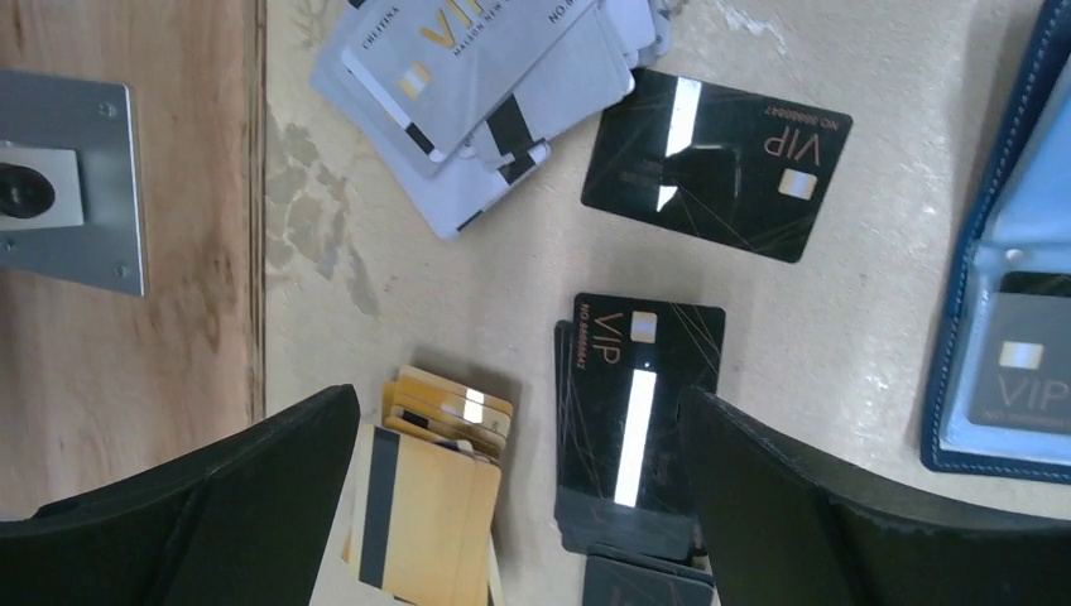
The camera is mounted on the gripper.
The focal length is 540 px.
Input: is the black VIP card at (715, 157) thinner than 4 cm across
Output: No
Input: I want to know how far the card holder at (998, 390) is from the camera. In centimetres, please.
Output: 18.1 cm
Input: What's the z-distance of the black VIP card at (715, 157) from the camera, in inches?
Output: 7.8 in
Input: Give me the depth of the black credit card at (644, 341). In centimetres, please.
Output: 19.7 cm
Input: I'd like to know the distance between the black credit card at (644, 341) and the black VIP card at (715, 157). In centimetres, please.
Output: 7.2 cm
